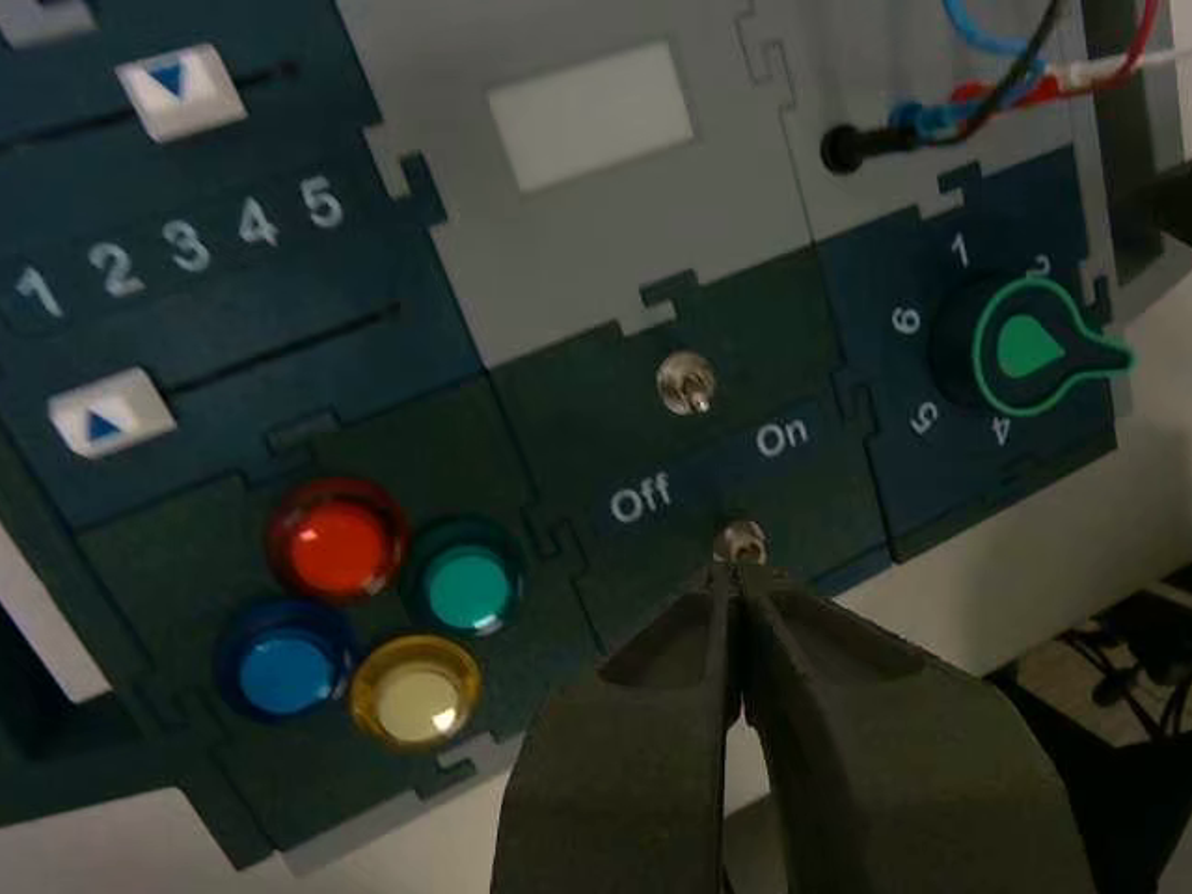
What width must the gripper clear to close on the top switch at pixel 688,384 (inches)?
0.7 inches
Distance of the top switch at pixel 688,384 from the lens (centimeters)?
22.7 centimeters
